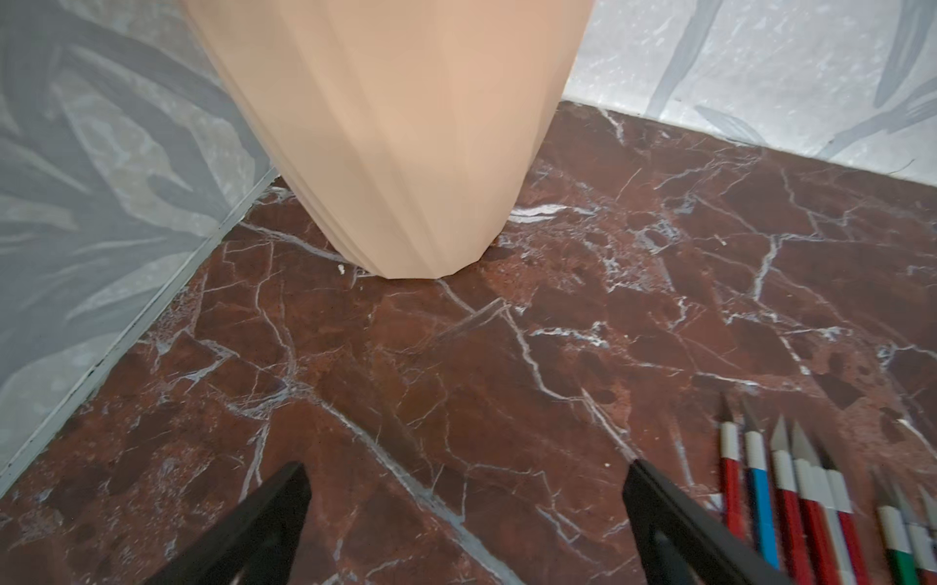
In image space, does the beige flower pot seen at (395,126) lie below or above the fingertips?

above

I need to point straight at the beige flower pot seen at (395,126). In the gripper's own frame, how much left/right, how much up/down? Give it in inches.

left by 1.1; up by 3.3

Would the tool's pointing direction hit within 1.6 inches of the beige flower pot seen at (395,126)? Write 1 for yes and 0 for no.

0

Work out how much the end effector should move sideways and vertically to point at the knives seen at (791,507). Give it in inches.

right by 7.2; down by 3.8

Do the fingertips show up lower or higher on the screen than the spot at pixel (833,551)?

higher

